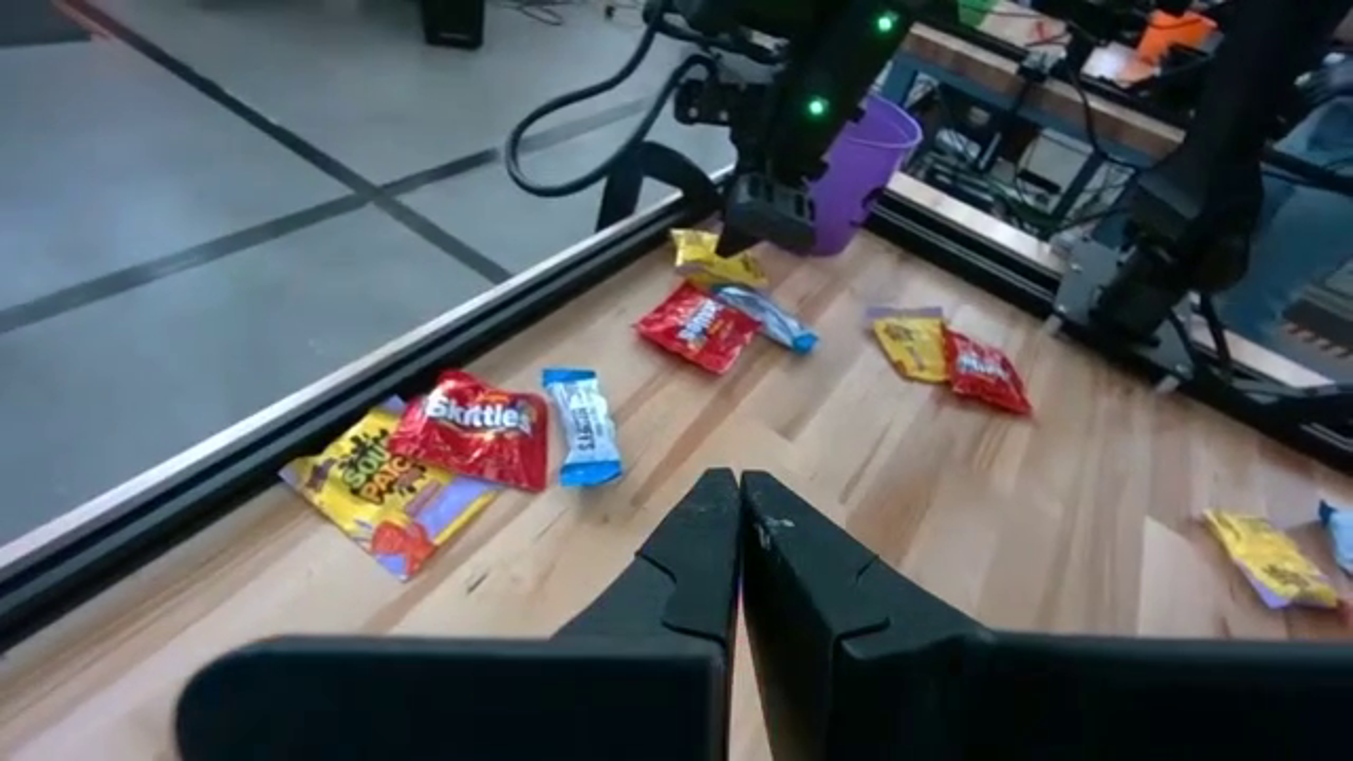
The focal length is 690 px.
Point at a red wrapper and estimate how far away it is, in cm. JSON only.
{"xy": [472, 430], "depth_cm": 36.5}
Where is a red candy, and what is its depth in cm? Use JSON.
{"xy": [984, 377], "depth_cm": 52.6}
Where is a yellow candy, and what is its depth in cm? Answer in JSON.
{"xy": [702, 265], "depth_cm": 53.2}
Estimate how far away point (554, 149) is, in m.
2.561
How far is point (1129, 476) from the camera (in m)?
0.497
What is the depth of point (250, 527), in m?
0.307
